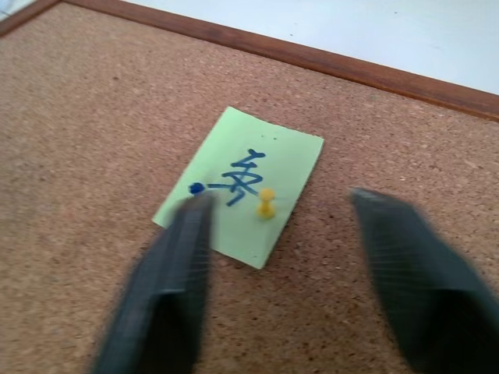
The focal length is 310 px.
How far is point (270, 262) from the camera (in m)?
0.115
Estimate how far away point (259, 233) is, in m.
0.120
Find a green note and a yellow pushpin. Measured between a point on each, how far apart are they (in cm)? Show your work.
Green note: pixel (245, 237), depth: about 12.0 cm
Yellow pushpin: pixel (266, 210), depth: about 12.5 cm
Difference across the image: about 1.3 cm
Depth difference = 12.5 - 12.0 = 0.5 cm
Distance = sqrt(difference across the image^2 + depth difference^2) = sqrt(1.3^2 + 0.5^2) = 1.4 cm
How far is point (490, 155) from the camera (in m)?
0.135
